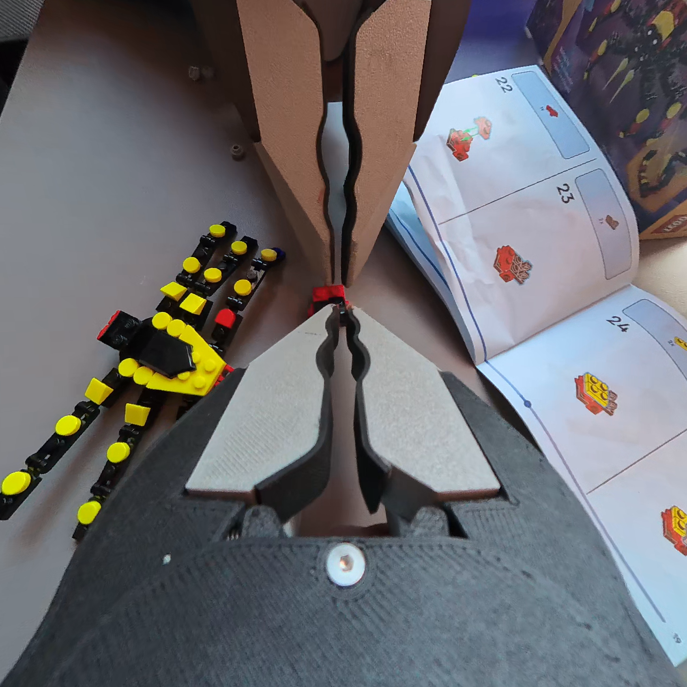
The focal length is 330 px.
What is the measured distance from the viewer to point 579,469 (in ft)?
0.480

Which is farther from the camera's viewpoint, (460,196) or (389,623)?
(460,196)

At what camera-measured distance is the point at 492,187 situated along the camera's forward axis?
0.515ft

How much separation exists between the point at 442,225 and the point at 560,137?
78mm

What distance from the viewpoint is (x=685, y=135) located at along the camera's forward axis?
6.05 inches

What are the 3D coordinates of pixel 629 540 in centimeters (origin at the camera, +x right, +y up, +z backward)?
(12.1, -8.3, -13.9)

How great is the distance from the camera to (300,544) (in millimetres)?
52

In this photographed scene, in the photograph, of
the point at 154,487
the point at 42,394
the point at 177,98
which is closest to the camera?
the point at 154,487

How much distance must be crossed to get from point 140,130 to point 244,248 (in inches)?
4.87

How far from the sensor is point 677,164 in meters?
0.159

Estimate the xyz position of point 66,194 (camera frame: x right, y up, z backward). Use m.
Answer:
(-0.164, 0.089, -0.192)

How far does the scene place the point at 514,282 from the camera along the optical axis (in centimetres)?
16.1

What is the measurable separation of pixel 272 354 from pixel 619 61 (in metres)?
0.251

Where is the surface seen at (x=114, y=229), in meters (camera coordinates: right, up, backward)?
(-0.130, 0.066, -0.185)

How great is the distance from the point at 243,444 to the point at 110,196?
20.0 cm

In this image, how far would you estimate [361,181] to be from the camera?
0.127 m

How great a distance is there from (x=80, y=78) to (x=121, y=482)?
27.0cm

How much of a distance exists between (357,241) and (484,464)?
0.099 m

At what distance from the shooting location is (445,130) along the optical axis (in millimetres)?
155

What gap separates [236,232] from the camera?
18.6 centimetres

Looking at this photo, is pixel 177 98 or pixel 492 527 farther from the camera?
pixel 177 98

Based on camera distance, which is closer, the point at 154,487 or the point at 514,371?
the point at 154,487

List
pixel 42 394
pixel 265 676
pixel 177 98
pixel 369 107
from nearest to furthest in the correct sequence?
pixel 265 676 < pixel 369 107 < pixel 42 394 < pixel 177 98
